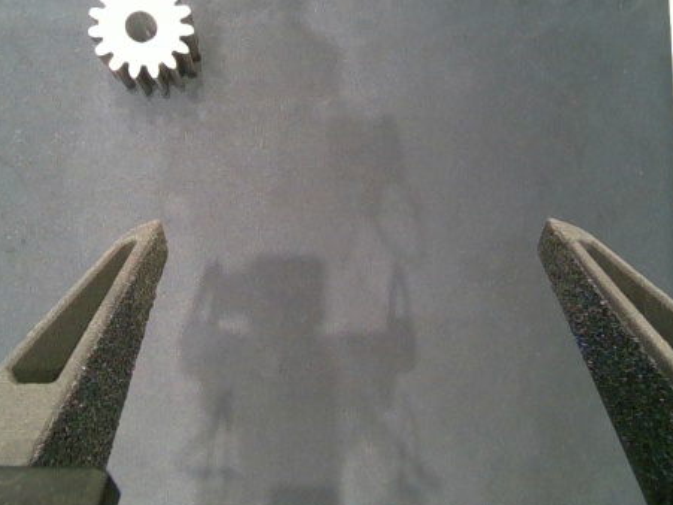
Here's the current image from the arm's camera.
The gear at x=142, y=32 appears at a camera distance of 244 mm.
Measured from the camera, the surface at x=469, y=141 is 291 mm away.
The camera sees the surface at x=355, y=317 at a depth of 278 mm.
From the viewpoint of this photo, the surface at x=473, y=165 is 291 mm away.
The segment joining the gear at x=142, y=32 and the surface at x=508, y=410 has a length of 293 mm.
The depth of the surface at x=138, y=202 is 258 mm.
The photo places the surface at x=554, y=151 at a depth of 300 mm.
